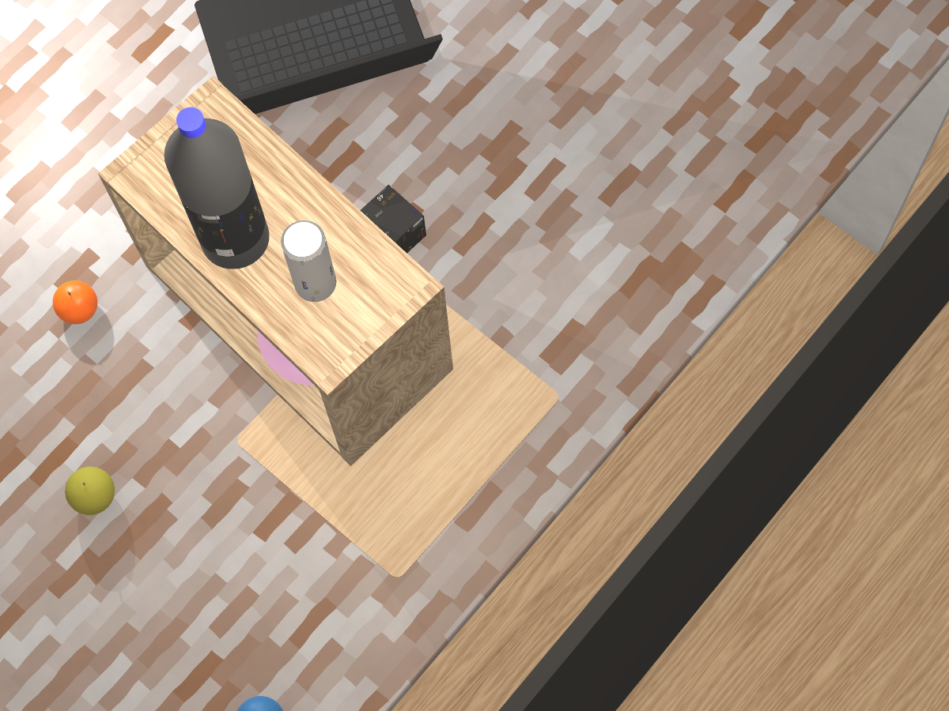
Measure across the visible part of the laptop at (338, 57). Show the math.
True size ≈ 34.4 cm
Opposite edges: (211, 57), (432, 57)
Apparent size = 432 - 211 = 221 px
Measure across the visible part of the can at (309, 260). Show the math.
True size ≈ 5.2 cm
Opposite edges: (288, 266), (329, 255)
Apparent size = sqrt((329 - 288)^2 + (266 - 255)^2) = 42 px
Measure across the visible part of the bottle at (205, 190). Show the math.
True size ≈ 8.5 cm
Opposite edges: (181, 199), (250, 175)
Apparent size = sqrt((250 - 181)^2 + (199 - 175)^2) = 73 px
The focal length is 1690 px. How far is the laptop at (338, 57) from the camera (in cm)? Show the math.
Depth = focal length * true size / apparent size = 1690 * 34.4 / 221 = 263.1 cm
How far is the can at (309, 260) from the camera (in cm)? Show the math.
Depth = focal length * true size / apparent size = 1690 * 5.2 / 42 = 209.2 cm
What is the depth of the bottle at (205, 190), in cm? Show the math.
Depth = focal length * true size / apparent size = 1690 * 8.5 / 73 = 196.8 cm
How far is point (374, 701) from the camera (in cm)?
223.3
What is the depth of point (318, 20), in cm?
258.9
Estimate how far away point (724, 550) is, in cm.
272.8
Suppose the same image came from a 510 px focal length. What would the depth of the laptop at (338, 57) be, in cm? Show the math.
Depth = focal length * true size / apparent size = 510 * 34.4 / 221 = 79.4 cm
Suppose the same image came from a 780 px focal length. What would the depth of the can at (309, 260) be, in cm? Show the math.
Depth = focal length * true size / apparent size = 780 * 5.2 / 42 = 96.6 cm
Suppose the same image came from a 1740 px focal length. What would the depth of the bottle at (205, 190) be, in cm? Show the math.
Depth = focal length * true size / apparent size = 1740 * 8.5 / 73 = 202.6 cm
